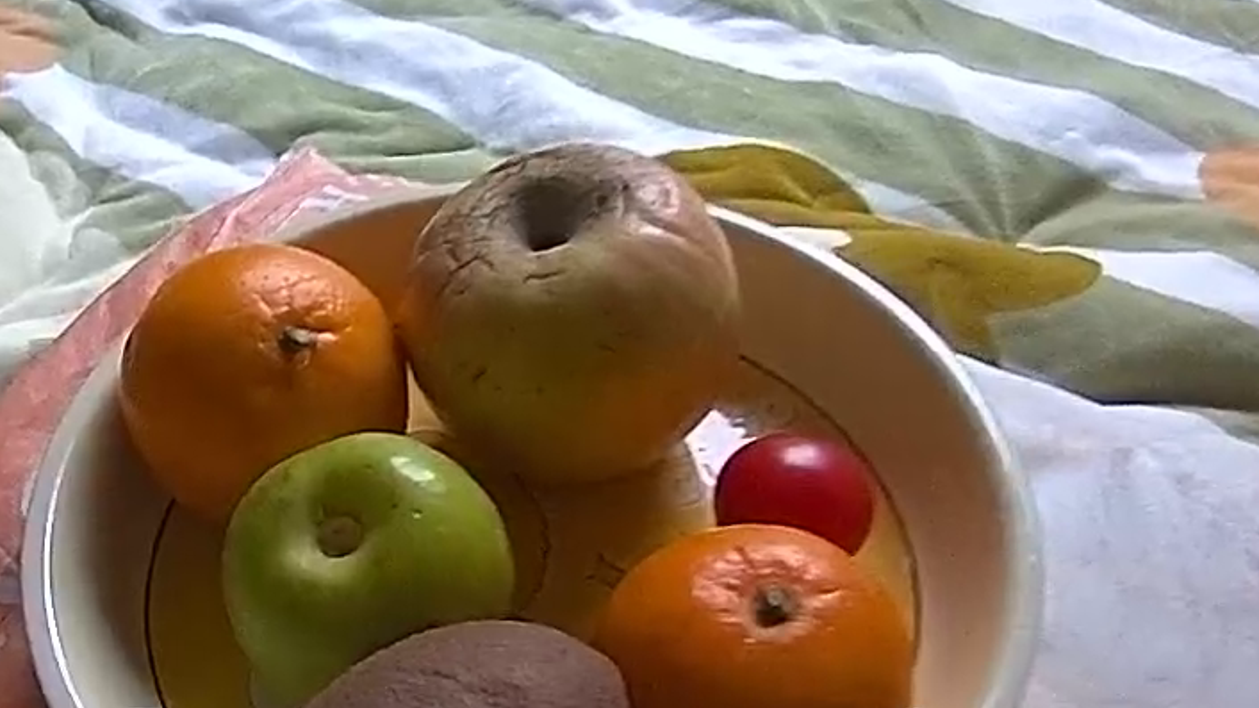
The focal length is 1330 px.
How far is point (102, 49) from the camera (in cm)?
82.8
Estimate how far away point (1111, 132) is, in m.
0.740
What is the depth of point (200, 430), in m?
0.257
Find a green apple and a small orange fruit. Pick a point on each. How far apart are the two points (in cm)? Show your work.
Green apple: at (366, 543), depth ≈ 22.7 cm
Small orange fruit: at (266, 350), depth ≈ 25.6 cm
Difference in the image plane ≈ 4.2 cm
Depth difference = 25.6 - 22.7 = 2.9 cm
Straight-line distance = sqrt(difference in the image plane^2 + depth difference^2) = sqrt(4.2^2 + 2.9^2) = 5.1 cm
